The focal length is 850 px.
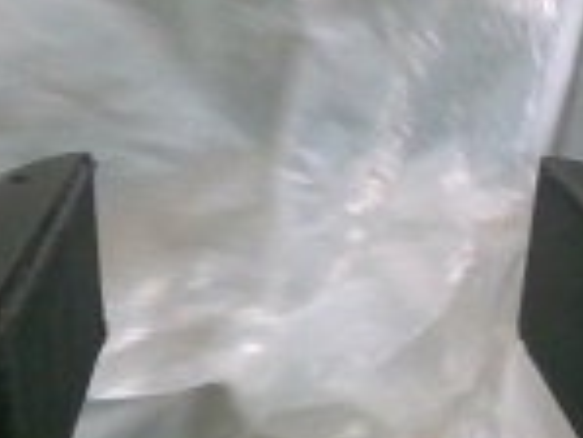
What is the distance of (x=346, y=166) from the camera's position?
295 millimetres

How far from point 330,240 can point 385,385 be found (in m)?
0.052

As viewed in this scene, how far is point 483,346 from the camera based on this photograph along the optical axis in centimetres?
27.0

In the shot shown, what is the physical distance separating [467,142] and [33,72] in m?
0.157

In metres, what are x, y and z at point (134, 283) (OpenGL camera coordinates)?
(-0.052, -0.022, -0.281)

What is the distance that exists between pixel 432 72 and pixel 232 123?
73mm

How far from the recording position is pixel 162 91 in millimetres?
302

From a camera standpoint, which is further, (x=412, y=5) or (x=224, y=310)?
(x=412, y=5)

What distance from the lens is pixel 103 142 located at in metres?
0.295

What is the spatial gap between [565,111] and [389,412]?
4.76 inches

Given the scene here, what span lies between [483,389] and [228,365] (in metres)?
0.081

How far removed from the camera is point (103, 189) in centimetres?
28.9

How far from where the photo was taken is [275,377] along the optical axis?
0.883 ft

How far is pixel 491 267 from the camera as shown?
0.912 feet

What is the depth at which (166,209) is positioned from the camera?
11.38 inches

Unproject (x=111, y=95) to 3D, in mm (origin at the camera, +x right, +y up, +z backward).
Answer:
(-64, 44, -302)

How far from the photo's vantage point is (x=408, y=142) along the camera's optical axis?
29.8 cm

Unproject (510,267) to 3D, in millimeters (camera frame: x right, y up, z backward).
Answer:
(71, -16, -277)

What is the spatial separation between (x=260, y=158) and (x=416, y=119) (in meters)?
0.057

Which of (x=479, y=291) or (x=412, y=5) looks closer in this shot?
(x=479, y=291)

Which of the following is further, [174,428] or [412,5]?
[412,5]
